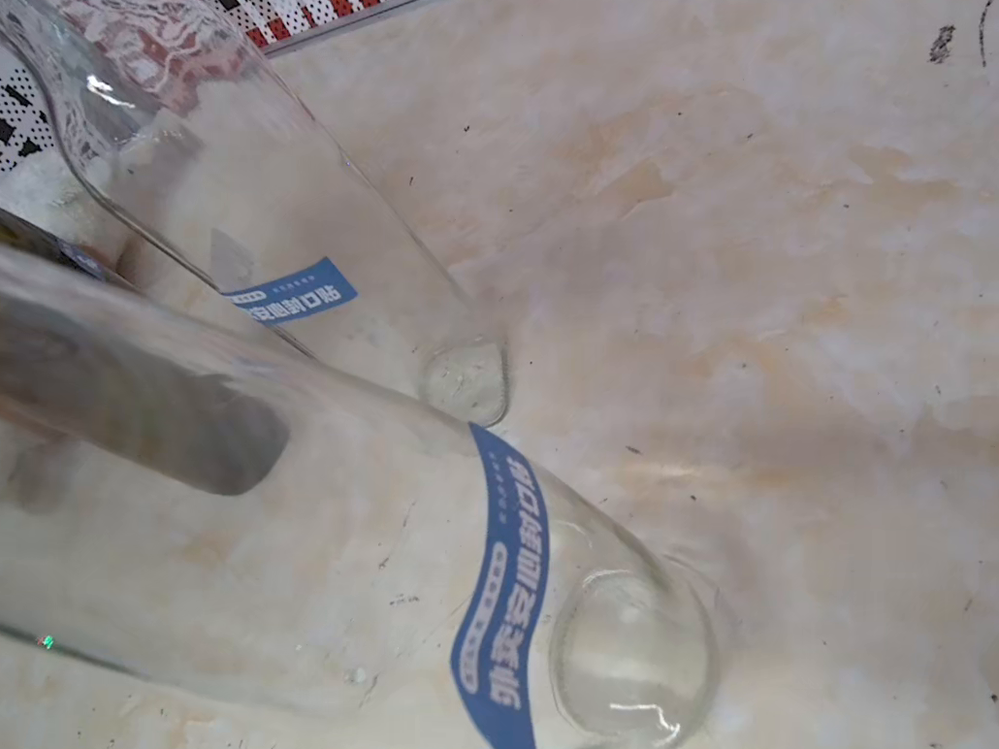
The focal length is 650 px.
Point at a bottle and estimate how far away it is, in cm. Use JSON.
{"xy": [199, 149], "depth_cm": 19.1}
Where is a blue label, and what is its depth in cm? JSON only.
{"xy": [309, 291], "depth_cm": 23.2}
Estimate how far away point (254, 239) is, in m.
0.214
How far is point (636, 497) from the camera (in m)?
0.286
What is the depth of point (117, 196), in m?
0.198
